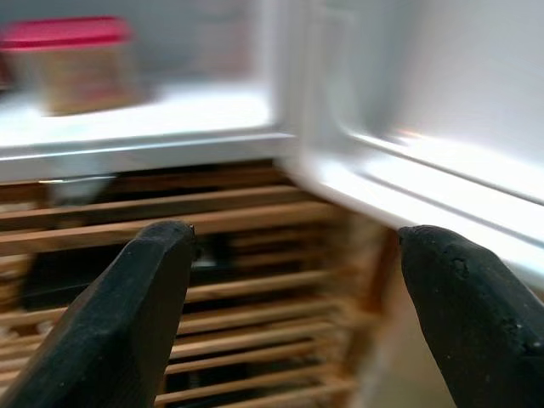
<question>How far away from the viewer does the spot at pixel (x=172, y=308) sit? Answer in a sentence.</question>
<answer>Seen from the camera, the spot at pixel (x=172, y=308) lies at a depth of 82 millimetres.</answer>
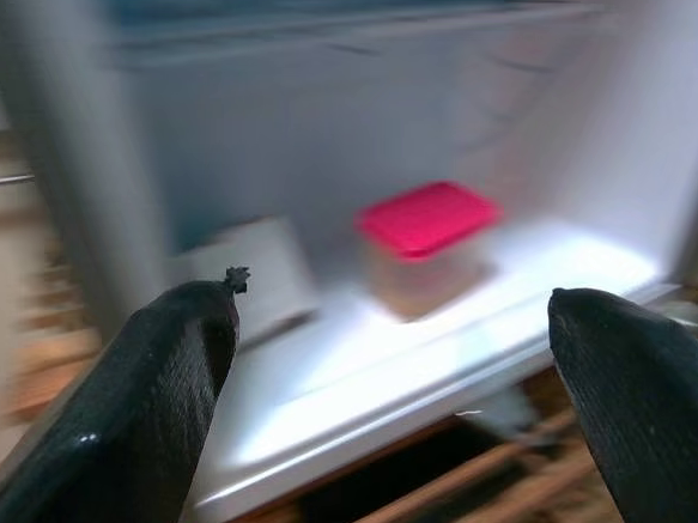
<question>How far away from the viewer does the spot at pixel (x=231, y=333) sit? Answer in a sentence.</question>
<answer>Seen from the camera, the spot at pixel (x=231, y=333) lies at a depth of 96 millimetres.</answer>
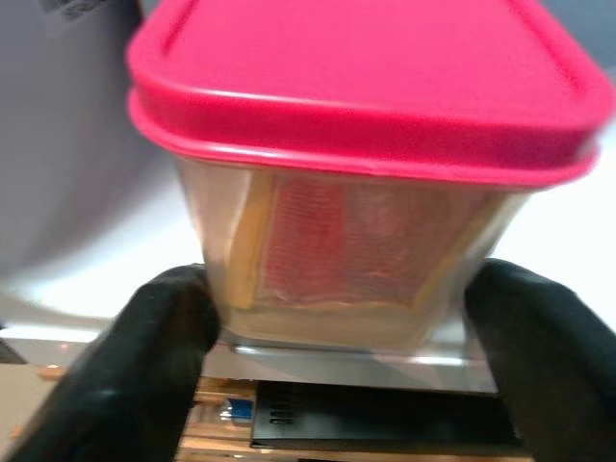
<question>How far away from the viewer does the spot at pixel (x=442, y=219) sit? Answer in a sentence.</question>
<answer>Seen from the camera, the spot at pixel (x=442, y=219) lies at a depth of 64 millimetres.</answer>
